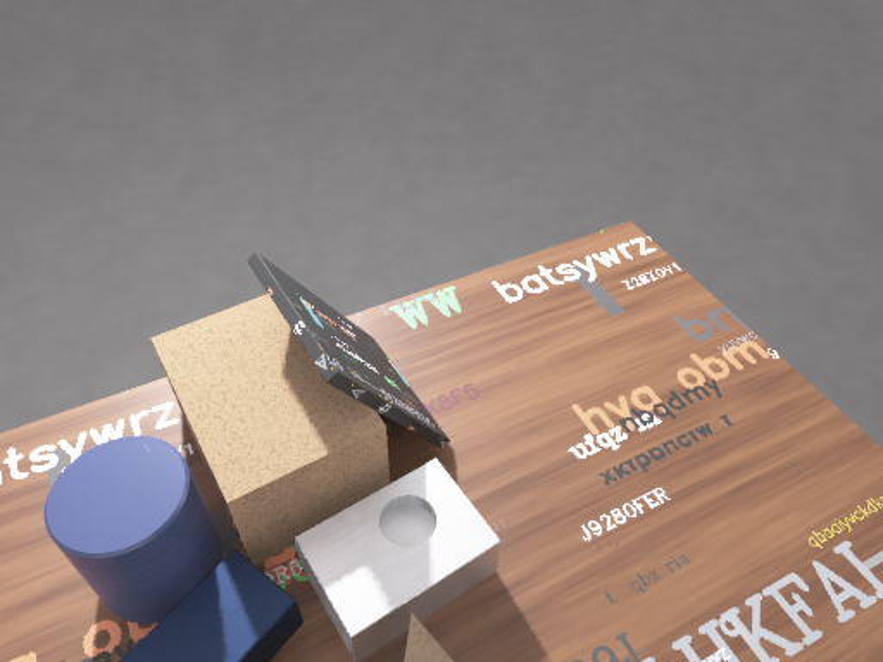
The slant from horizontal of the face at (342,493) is 90 deg.
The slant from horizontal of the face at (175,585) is 90 deg.
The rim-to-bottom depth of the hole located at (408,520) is 9 millimeters.
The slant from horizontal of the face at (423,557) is 0 deg.
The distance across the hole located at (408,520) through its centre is 26 millimeters.
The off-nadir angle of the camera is 43 deg.
